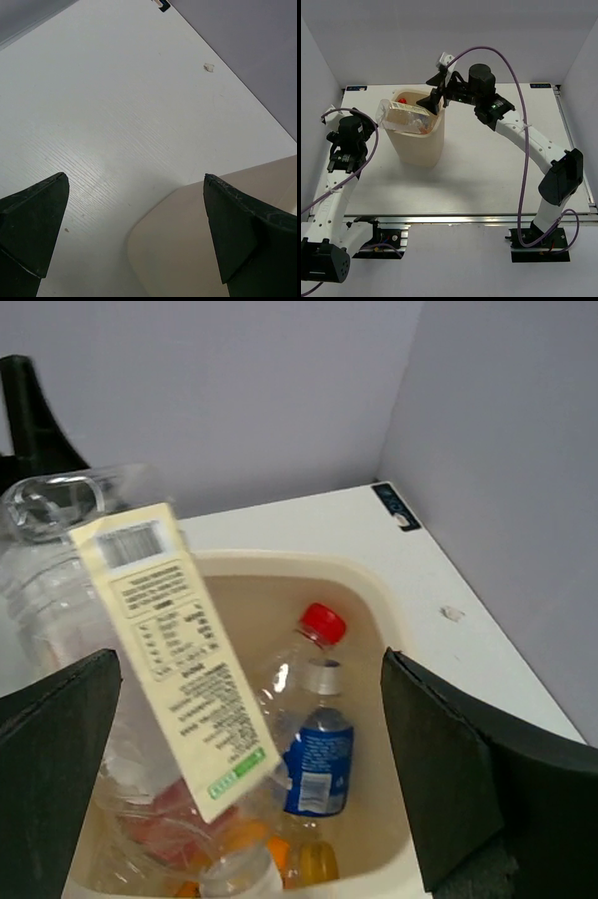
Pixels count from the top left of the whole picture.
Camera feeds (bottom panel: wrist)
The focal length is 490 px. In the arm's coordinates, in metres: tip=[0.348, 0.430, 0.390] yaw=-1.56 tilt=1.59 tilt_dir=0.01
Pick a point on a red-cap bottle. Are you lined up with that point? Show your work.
Red-cap bottle: at (320, 627)
Where the gripper would land, going straight down: (224, 893)
Error right in the image ≈ 0.051 m
Error up in the image ≈ 0.117 m
Image right, in the arm's axes = (cos(yaw), sin(yaw)) = (cos(-1.56), sin(-1.56)) = (0.011, -1.000)
Image up, in the arm's axes = (-sin(yaw), cos(yaw)) = (1.000, 0.011)
Move = error right × image right + error up × image up = 0.051 × (0.011, -1.000) + 0.117 × (1.000, 0.011) = (0.118, -0.050) m
New position = tip + move = (0.348, 0.430) + (0.118, -0.050) = (0.466, 0.380) m
Distance to move = √(0.118² + (-0.050)²) = 0.128 m
Lined up (within 0.02 m)? 0.128 ≥ 0.02, so no
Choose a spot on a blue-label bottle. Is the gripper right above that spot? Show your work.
Blue-label bottle: at (318, 756)
Where the gripper would land, going straight down: (224, 893)
Error right in the image ≈ 0.062 m
Error up in the image ≈ 0.065 m
Image right, in the arm's axes = (cos(yaw), sin(yaw)) = (cos(-1.56), sin(-1.56)) = (0.011, -1.000)
Image up, in the arm's axes = (-sin(yaw), cos(yaw)) = (1.000, 0.011)
Move = error right × image right + error up × image up = 0.062 × (0.011, -1.000) + 0.065 × (1.000, 0.011) = (0.066, -0.061) m
New position = tip + move = (0.348, 0.430) + (0.066, -0.061) = (0.414, 0.369) m
Distance to move = √(0.066² + (-0.061)²) = 0.090 m
Lined up (within 0.02 m)? 0.090 ≥ 0.02, so no
